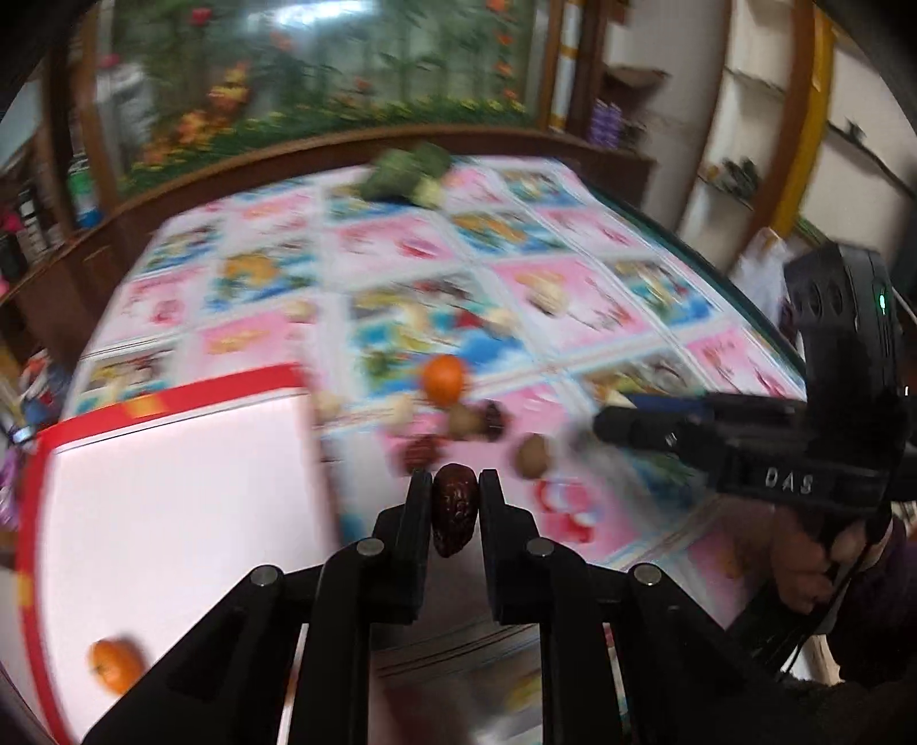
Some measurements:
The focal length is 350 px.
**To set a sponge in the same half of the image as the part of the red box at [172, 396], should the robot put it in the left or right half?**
Left

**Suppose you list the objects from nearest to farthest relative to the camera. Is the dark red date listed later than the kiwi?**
No

